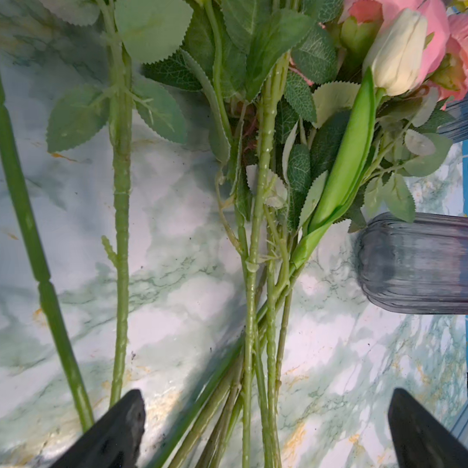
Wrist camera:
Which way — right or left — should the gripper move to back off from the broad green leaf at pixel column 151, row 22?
right
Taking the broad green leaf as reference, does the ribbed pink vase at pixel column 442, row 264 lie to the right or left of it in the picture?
right
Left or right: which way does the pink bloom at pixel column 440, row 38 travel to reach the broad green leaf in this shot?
left
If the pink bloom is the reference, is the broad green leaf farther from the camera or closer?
closer
